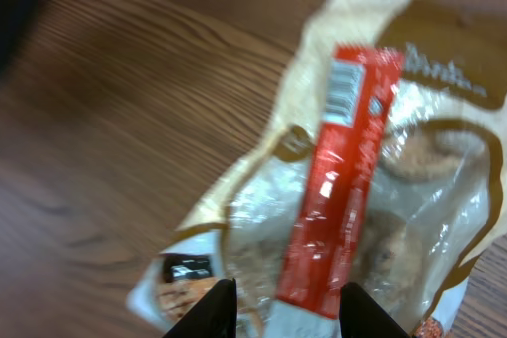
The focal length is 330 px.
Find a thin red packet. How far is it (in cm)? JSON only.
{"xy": [366, 66], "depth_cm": 15.4}
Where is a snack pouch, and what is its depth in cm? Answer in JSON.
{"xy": [501, 110], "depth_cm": 14.1}
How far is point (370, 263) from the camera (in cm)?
14.0
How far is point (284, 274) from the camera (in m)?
0.143
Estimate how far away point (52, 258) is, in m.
0.219
